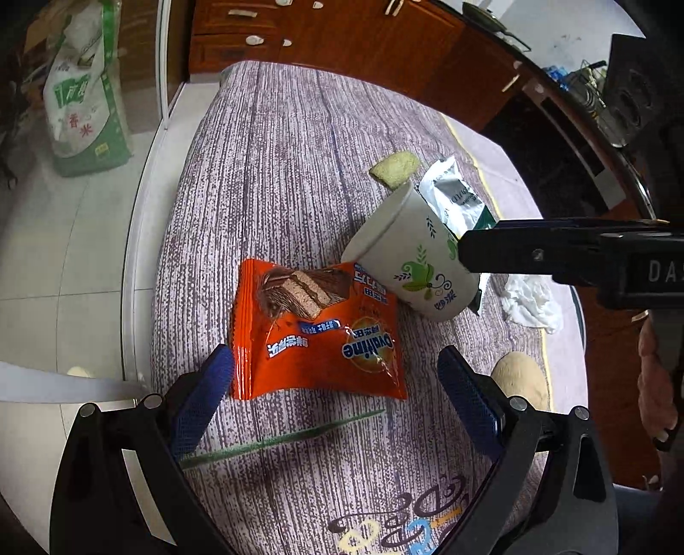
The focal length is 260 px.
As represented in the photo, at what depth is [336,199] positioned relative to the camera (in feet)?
0.709

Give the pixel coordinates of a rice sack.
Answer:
[81,98]

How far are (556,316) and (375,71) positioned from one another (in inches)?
54.82

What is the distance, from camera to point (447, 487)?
0.146 metres

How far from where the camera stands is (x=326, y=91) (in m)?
0.295

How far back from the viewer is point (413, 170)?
26.3 cm

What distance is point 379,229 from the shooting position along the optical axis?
14.5 centimetres

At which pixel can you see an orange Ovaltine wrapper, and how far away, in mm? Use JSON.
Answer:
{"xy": [316, 333], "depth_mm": 131}

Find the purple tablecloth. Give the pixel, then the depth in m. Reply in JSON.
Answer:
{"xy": [278, 170], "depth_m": 0.209}

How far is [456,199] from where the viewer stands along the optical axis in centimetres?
21.7

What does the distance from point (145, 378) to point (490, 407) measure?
668mm

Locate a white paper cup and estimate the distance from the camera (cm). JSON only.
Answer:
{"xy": [410, 260], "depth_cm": 15.0}

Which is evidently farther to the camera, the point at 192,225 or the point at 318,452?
the point at 192,225

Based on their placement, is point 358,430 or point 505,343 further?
point 505,343

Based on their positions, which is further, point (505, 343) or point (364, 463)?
point (505, 343)

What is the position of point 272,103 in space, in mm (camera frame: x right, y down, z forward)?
(-68, -195, 243)

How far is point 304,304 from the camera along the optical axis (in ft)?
0.433

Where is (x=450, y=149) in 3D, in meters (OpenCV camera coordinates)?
(0.176, -0.194, 0.335)

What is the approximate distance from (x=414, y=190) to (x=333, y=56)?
51.34 inches

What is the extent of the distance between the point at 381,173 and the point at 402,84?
1389 mm

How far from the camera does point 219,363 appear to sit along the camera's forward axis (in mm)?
98
